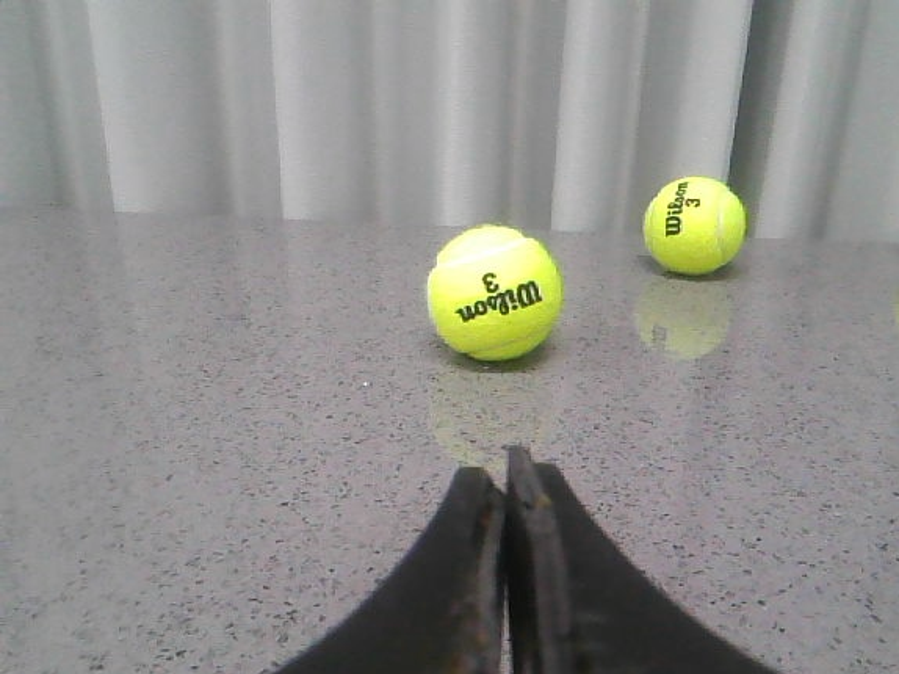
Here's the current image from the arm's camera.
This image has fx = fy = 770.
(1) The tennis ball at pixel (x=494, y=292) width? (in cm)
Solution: 6.2 centimeters
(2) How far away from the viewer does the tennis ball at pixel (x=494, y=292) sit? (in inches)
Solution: 13.3 inches
